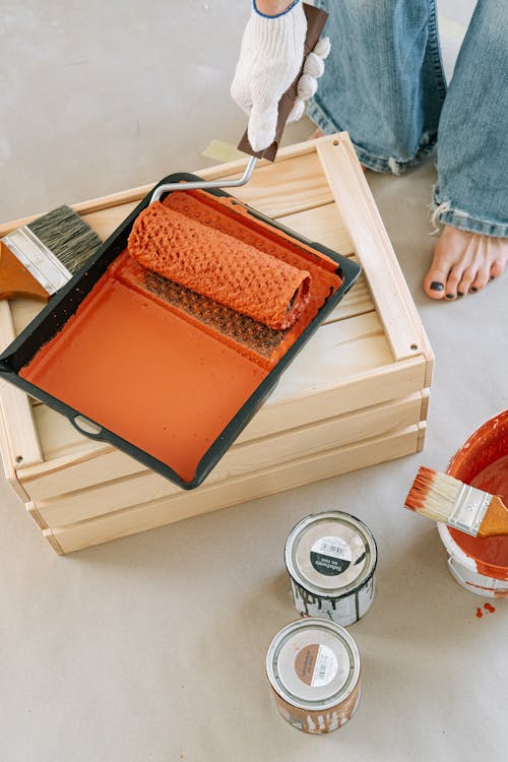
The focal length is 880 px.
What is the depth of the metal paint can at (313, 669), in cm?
104.4
